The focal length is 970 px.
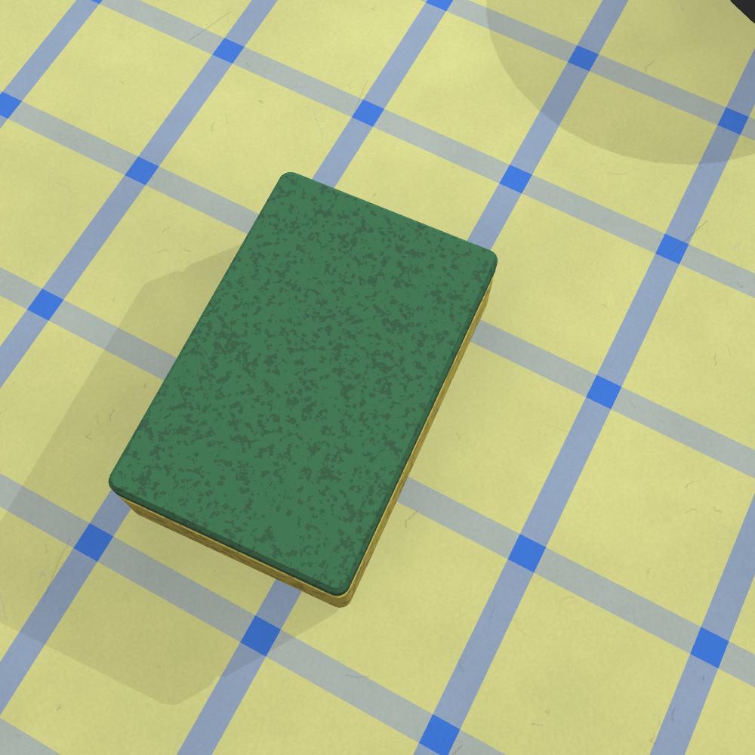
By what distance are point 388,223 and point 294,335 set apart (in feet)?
0.124

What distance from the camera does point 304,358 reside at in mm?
228

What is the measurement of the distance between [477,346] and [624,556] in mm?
65

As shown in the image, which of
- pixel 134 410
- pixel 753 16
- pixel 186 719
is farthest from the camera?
pixel 753 16

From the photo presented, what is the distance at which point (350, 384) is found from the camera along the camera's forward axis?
0.226m

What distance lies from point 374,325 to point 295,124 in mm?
83

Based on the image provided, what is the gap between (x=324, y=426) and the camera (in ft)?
0.728

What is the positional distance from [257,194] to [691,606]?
0.159 metres

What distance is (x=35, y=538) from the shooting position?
0.239 metres

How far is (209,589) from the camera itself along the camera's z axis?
9.24 inches

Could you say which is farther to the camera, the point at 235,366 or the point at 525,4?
the point at 525,4

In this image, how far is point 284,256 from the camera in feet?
0.779

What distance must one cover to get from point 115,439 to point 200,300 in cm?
4.4

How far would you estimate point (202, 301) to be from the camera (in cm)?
26.2

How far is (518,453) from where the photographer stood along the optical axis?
0.247 m

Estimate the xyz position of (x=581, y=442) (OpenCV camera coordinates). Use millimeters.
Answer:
(52, 17, 248)

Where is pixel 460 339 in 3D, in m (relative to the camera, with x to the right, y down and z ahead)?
(0.020, -0.009, 0.230)

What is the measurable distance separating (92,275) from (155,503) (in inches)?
3.15

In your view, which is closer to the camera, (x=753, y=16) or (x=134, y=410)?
(x=134, y=410)

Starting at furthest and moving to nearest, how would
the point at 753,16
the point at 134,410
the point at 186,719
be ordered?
the point at 753,16 → the point at 134,410 → the point at 186,719

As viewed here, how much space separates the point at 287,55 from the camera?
0.291 m

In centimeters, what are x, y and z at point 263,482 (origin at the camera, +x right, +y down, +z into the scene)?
(-2.6, 2.3, 21.7)
